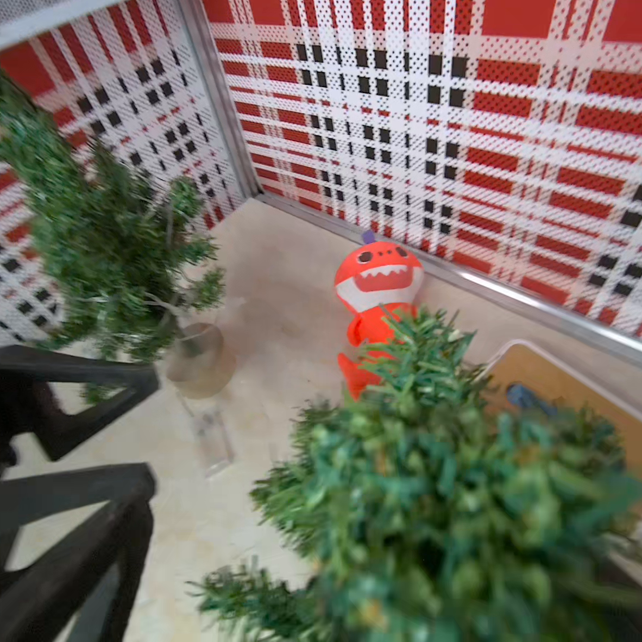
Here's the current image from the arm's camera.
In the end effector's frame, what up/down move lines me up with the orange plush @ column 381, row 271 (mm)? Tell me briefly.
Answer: It's 90 millimetres down.
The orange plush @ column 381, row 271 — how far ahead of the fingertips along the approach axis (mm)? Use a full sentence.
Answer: Ignoring sideways offset, the orange plush @ column 381, row 271 is ahead of the fingertips along the gripper's pointing direction by 406 millimetres.
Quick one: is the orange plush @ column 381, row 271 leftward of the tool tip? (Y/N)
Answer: N.
